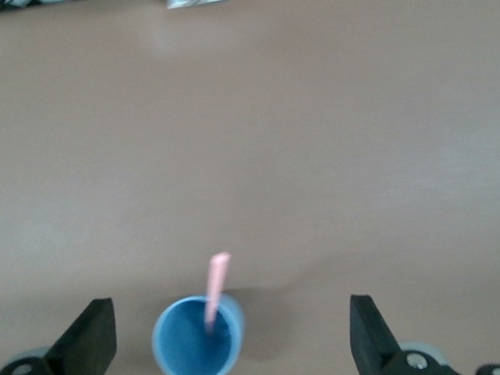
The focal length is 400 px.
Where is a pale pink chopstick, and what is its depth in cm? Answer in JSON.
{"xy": [219, 262], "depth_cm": 38.3}
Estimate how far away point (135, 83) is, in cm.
53.1
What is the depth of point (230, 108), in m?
0.51
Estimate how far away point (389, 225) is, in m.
0.46
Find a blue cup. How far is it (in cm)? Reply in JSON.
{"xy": [193, 357], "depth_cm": 40.6}
